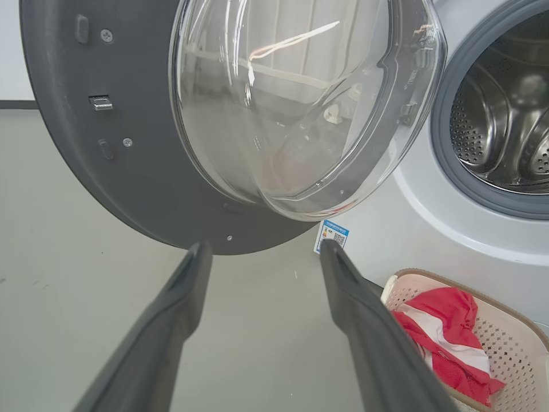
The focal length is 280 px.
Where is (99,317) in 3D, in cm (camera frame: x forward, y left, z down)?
(49.3, 32.3, 20.5)

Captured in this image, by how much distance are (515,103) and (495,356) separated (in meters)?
0.589

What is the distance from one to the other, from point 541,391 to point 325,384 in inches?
15.14

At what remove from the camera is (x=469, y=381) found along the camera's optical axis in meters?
0.431

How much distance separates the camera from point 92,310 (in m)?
0.501

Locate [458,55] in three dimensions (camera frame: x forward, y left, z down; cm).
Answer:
(42.7, -28.6, -23.4)

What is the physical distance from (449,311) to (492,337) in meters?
0.118

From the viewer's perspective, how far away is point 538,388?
1.478ft

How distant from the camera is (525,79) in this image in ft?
2.091

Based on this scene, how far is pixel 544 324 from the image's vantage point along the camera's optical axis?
0.468m

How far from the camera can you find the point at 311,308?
58.9cm

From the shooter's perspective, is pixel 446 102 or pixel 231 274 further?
pixel 231 274

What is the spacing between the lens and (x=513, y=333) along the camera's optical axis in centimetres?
49.2

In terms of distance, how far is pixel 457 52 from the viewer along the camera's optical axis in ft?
1.400

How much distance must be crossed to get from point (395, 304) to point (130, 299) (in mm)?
538

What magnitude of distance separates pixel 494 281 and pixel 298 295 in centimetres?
38.3

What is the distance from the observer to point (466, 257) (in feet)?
1.732

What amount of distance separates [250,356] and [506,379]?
1.646 feet

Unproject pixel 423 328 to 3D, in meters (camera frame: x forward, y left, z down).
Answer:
(0.507, -0.282, 0.232)
